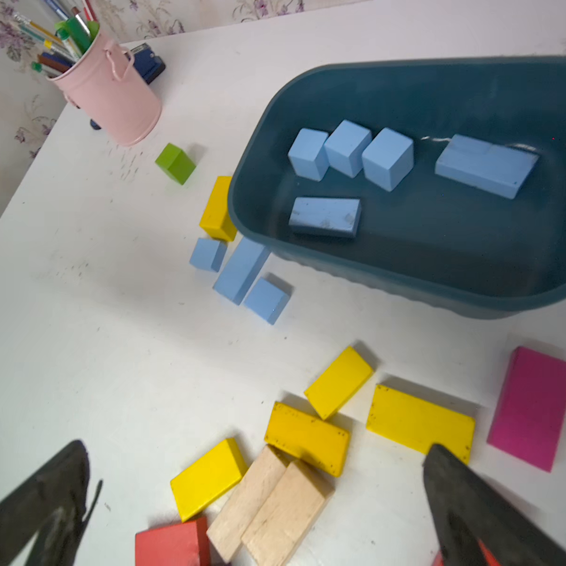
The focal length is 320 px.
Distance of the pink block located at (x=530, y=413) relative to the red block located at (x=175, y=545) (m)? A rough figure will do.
0.26 meters.
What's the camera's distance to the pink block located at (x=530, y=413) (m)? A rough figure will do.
0.19 meters.
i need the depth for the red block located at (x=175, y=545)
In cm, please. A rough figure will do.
24 centimeters.
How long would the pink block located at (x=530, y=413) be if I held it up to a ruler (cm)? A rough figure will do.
6 centimeters.
